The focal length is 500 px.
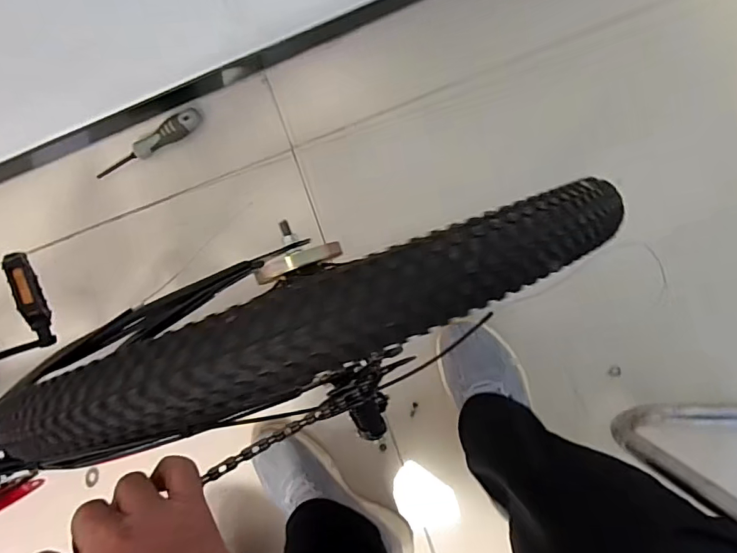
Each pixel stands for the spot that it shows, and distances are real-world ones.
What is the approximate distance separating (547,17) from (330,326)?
80.6cm

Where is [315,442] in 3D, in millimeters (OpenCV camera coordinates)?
(-79, 248, 743)

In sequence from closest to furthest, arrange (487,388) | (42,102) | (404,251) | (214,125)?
(404,251) → (487,388) → (214,125) → (42,102)

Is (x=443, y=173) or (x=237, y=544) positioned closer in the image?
(x=237, y=544)

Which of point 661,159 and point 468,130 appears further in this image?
point 468,130

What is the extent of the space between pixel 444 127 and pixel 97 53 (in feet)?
2.042

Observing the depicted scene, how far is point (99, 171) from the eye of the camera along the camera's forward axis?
29.38 inches

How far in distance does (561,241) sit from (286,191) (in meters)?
0.541

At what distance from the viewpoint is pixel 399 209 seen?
838mm

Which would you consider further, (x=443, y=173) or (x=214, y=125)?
(x=443, y=173)

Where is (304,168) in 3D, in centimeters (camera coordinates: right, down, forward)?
(-9.6, -16.2, 74.5)

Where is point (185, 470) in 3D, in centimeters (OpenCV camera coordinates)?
(-11.2, 11.9, 29.8)

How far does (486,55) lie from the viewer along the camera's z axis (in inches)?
33.79

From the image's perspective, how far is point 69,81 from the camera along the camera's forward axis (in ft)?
2.780

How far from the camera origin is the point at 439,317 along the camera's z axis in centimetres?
23.7

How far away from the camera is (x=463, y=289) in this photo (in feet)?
0.777

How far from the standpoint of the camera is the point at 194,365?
8.60 inches

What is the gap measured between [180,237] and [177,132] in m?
0.160

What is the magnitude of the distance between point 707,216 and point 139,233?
2.731ft

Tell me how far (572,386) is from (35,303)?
0.716 m

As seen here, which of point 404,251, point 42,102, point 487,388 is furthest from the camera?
point 42,102

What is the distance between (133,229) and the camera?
75.4cm

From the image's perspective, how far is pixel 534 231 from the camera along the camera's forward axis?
261 mm
